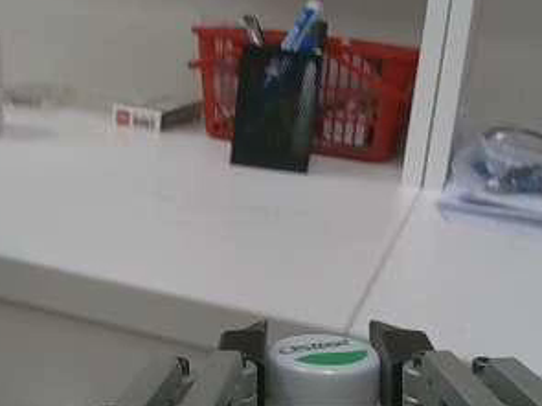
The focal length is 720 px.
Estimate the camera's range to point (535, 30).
Approx. 805mm
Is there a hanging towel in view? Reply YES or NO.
NO
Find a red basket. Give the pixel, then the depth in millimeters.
(359, 85), 702mm
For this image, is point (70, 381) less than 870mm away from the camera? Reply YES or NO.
YES
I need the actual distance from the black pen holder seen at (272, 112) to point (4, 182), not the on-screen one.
Approx. 234mm
